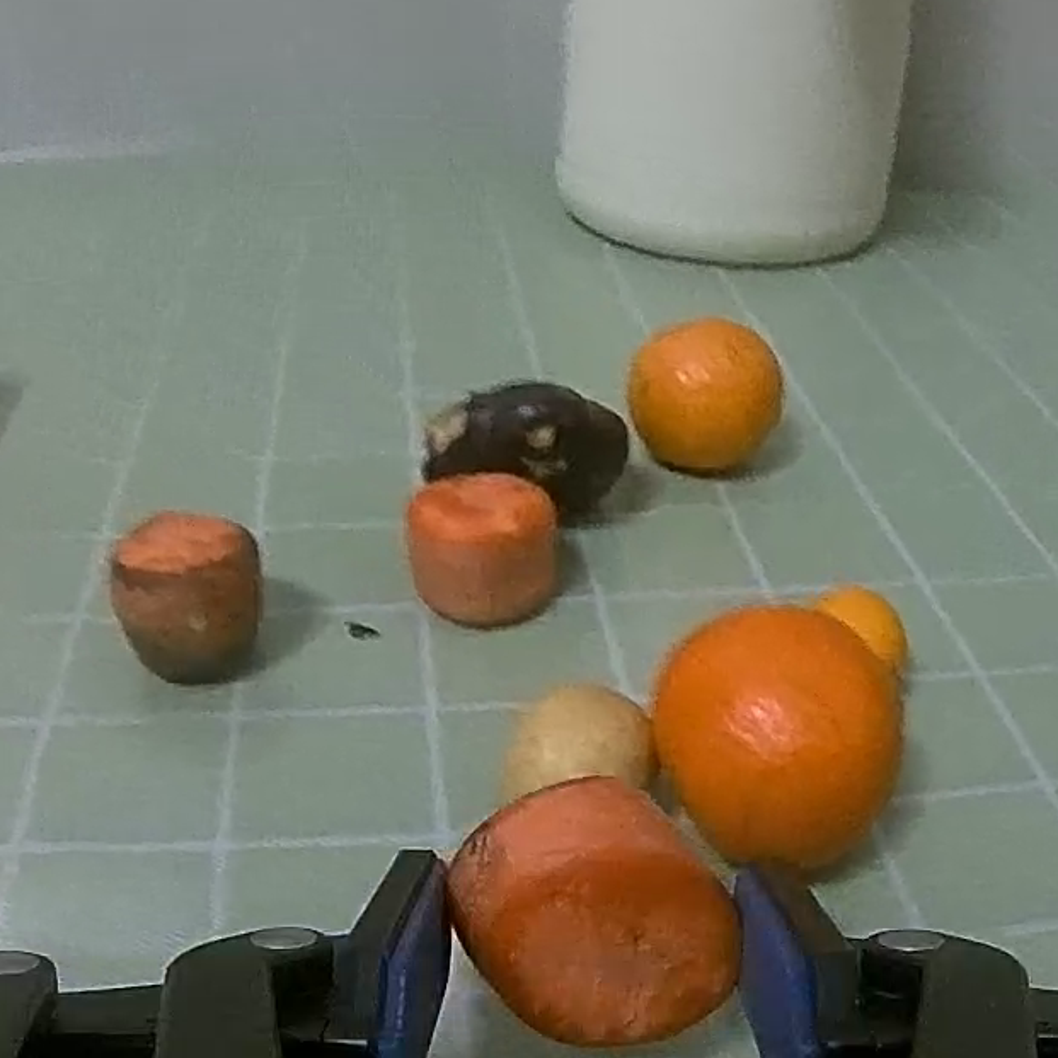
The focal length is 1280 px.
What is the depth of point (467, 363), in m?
0.359
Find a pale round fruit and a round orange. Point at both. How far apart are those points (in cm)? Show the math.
Pale round fruit: at (581, 728), depth ≈ 19.5 cm
Round orange: at (770, 706), depth ≈ 18.2 cm
Gap across the image ≈ 2.8 cm
Depth gap = 19.5 - 18.2 = 1.3 cm
Straight-line distance = √(gap across the image² + depth gap²) = √(2.8² + 1.3²) = 3.1 cm
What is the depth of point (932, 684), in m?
0.245
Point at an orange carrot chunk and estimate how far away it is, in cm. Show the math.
Location: (600, 929)
Edge pixels: (503, 809), (684, 1029)
Size in pixels = √((684 - 503)² + (1029 - 809)²) = 285 px
True size ≈ 3.1 cm
Depth = focal length · true size / size in pixels = 1280 · 3.1 / 285 = 13.9 cm
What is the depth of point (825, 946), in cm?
11.1
